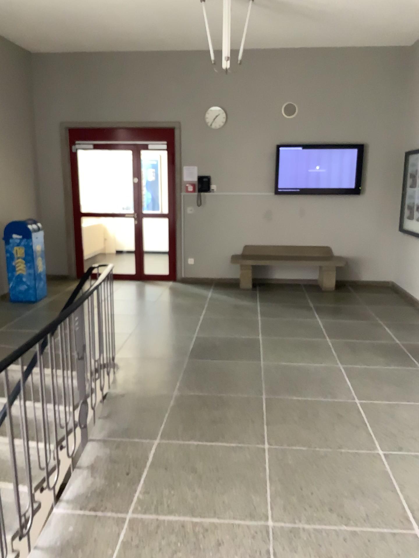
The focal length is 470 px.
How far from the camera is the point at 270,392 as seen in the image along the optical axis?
11.8 feet

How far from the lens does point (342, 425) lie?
3125mm

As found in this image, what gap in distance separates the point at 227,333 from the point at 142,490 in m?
2.59

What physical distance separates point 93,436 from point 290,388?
154cm

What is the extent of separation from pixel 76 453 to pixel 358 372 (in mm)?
2383

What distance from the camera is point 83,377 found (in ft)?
9.64

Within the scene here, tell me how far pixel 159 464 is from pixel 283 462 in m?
0.72

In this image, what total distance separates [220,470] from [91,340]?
4.35 feet

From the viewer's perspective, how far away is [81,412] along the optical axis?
2.86m

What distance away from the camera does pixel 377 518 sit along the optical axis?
2.27 meters

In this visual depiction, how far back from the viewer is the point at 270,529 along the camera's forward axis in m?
2.19

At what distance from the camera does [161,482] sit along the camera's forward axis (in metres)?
2.54

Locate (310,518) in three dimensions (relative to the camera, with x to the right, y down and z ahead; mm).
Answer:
(490, 1191, 2264)

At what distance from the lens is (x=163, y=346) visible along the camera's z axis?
181 inches

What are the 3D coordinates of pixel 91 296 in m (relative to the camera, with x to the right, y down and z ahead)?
(-0.93, 0.19, 3.73)

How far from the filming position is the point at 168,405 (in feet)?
11.2

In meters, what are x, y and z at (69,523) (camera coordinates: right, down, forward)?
(-0.66, 1.19, 2.22)
